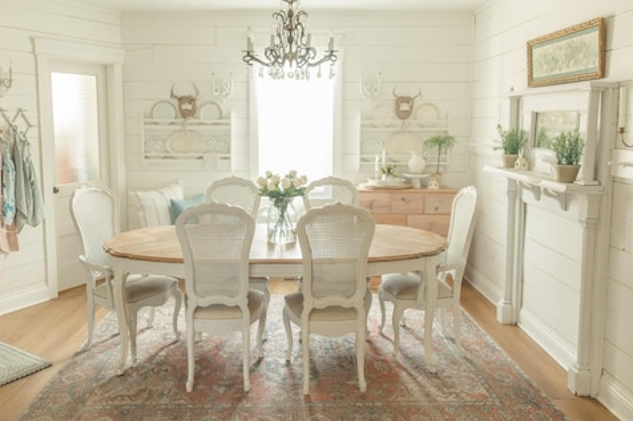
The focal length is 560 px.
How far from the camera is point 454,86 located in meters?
5.30

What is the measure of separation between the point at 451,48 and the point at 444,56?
9 cm

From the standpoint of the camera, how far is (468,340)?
3.83 m

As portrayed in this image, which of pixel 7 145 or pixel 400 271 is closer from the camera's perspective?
pixel 400 271

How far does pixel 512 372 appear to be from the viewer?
3.36m

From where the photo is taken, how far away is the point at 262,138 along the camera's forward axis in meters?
5.35

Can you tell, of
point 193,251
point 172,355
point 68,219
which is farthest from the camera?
point 68,219

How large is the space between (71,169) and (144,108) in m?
0.90

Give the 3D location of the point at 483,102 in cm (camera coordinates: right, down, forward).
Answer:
(146, -95, 496)

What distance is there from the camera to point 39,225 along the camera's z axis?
4450 mm

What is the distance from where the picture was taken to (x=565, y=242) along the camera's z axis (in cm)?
343

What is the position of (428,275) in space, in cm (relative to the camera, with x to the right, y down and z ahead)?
(64, 37, 325)

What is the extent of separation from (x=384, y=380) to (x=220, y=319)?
100cm

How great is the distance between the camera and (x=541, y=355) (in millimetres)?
3632

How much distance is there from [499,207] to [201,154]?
272 centimetres

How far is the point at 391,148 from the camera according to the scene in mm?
5342

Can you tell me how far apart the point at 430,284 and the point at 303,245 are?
0.85 metres

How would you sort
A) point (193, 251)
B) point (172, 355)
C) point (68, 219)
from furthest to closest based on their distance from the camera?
point (68, 219), point (172, 355), point (193, 251)

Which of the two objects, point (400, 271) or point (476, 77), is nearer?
point (400, 271)

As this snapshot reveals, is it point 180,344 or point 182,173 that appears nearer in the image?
point 180,344

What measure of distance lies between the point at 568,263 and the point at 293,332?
1.82 metres

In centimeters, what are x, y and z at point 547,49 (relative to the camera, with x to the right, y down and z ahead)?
(147, -103, 360)

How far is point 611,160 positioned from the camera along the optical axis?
289 centimetres
